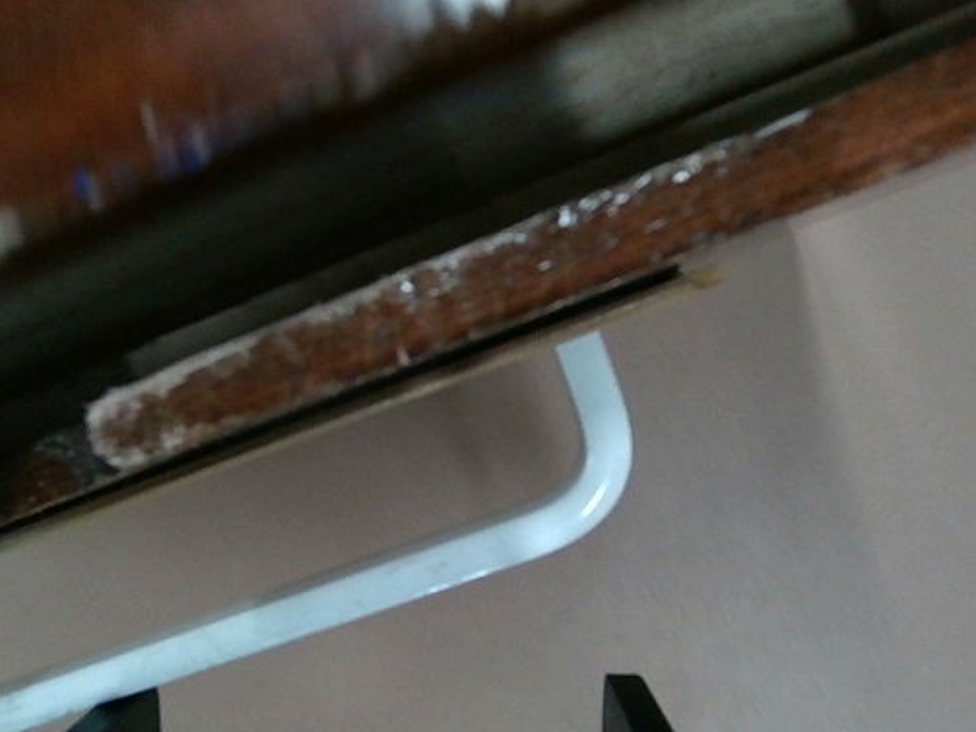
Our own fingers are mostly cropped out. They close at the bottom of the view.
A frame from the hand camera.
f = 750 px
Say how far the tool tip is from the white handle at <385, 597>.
approximately 0.040 m
